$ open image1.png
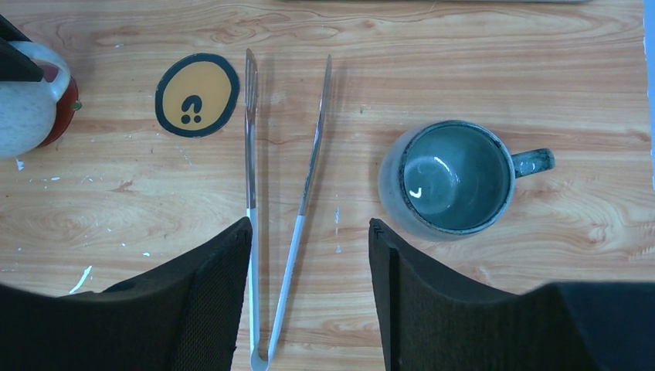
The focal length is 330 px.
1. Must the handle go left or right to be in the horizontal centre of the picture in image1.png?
left
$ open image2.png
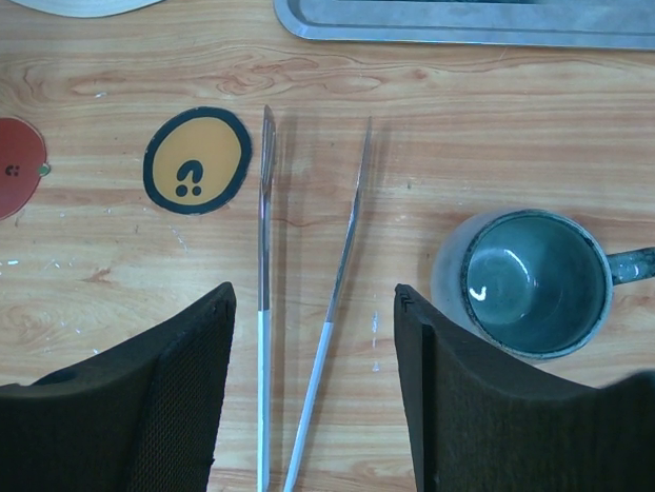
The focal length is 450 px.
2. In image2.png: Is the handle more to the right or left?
right
